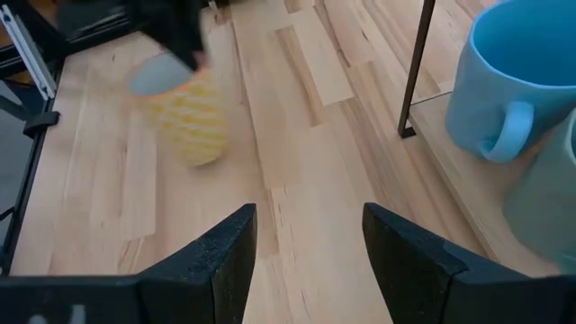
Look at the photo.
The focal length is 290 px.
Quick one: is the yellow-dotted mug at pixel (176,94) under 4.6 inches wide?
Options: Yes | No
Yes
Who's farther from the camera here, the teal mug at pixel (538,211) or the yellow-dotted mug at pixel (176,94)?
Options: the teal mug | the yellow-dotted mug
the yellow-dotted mug
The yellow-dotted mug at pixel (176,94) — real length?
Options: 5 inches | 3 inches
5 inches
